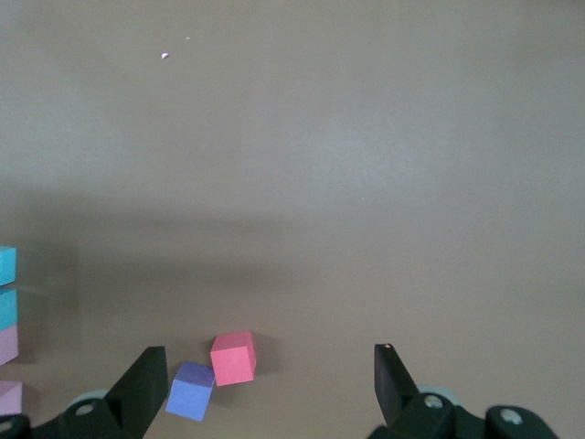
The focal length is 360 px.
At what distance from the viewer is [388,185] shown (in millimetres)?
580

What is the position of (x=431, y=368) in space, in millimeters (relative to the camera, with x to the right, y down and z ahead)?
(240, 257, 615)

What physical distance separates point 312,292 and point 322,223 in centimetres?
11.9

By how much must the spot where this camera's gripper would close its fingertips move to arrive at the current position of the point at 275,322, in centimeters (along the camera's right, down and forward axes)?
(-2.2, 11.5, 44.6)

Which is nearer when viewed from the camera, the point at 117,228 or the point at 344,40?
the point at 344,40

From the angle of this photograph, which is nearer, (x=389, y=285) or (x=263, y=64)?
(x=263, y=64)

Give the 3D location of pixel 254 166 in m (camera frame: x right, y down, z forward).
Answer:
(-0.066, -0.089, 0.580)

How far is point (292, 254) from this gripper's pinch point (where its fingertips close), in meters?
0.432

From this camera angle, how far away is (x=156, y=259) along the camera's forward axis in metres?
0.599

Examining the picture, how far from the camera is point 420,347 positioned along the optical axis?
0.611 m

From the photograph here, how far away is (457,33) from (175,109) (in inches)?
18.25

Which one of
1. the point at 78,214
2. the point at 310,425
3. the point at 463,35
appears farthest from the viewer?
the point at 310,425

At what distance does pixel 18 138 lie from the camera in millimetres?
579

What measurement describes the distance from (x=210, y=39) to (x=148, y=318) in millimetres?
476

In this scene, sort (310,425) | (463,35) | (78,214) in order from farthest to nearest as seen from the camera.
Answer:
(310,425) > (78,214) > (463,35)

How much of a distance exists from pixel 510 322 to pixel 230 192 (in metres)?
0.526

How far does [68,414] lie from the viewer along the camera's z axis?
101 millimetres

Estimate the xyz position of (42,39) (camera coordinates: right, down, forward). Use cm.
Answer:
(-40.4, -29.0, 56.2)

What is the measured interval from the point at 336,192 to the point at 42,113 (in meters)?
0.500

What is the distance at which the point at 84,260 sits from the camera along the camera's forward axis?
601mm

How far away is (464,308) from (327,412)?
302mm

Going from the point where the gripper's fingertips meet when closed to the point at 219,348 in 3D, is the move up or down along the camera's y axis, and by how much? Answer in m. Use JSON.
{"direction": "down", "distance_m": 0.144}

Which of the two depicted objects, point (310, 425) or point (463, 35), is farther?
point (310, 425)

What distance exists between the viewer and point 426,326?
0.606 meters

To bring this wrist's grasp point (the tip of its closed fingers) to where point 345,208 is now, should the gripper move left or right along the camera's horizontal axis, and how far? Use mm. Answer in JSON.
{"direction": "right", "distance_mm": 94}

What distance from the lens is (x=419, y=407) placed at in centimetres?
10.2

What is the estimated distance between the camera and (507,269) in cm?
59.3
